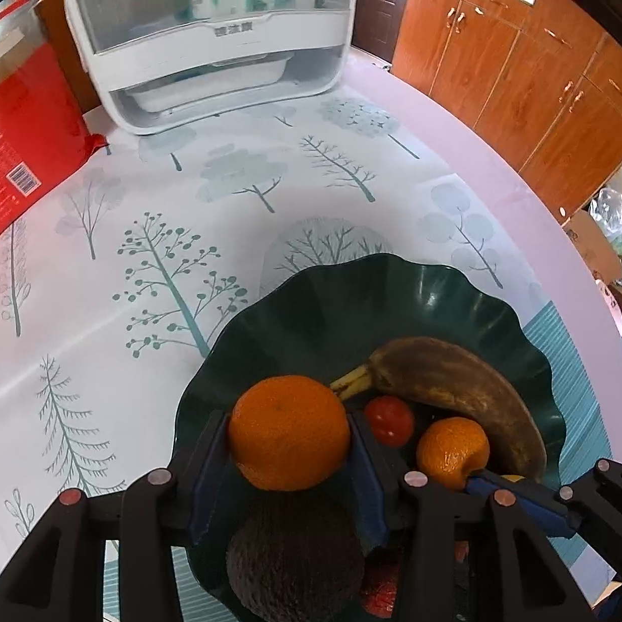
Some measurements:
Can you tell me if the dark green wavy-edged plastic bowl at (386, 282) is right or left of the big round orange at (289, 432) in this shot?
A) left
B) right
B)
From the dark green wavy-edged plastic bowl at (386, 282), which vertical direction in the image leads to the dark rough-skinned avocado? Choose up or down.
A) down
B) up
A)
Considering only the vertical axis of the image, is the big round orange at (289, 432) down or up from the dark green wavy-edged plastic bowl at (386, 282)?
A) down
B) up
A)
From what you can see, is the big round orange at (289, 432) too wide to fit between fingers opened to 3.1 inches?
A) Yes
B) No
B)
